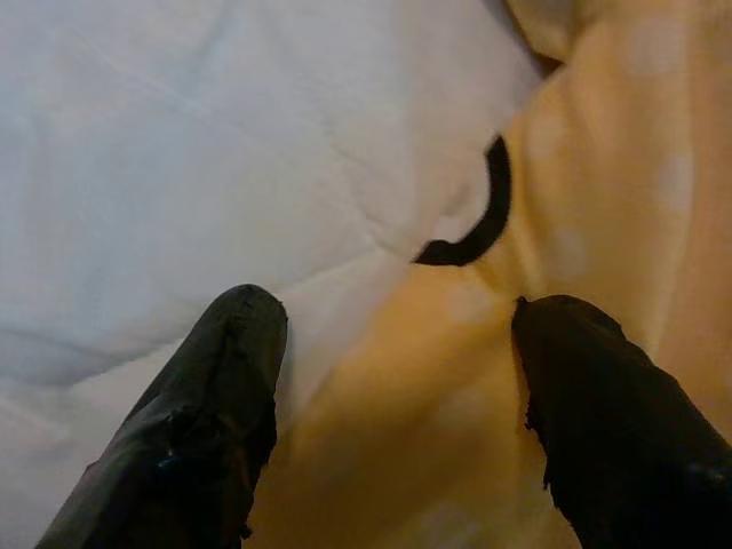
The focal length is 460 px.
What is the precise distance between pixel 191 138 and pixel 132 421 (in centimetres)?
7.2

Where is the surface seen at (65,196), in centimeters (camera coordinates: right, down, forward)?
(-6.8, -1.7, 10.5)

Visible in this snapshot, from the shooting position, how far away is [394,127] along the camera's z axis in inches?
4.90

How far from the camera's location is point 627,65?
0.104m

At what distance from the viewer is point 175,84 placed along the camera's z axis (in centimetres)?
11.6

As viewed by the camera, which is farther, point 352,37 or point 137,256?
point 352,37

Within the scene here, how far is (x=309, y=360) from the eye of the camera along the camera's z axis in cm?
10.8

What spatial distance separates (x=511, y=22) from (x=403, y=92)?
53 mm

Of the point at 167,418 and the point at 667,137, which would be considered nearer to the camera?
the point at 167,418

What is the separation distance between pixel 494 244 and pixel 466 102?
4.7 cm

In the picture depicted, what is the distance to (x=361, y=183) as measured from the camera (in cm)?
11.8

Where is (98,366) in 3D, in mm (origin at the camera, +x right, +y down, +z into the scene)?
(-59, 21, 102)

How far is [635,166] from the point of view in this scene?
3.95 inches

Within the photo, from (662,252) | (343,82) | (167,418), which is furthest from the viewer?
(343,82)

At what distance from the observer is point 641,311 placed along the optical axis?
0.319ft

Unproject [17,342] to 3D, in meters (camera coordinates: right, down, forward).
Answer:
(-0.075, 0.015, 0.100)

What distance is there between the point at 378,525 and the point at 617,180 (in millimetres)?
92

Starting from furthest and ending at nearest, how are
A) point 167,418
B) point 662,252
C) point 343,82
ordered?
point 343,82 > point 662,252 > point 167,418

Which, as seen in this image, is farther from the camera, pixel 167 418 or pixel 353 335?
pixel 353 335

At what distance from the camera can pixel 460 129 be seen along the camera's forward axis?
0.425 feet

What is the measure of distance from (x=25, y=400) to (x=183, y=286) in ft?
0.133

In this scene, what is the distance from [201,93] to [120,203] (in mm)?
34

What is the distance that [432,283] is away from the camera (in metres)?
0.112
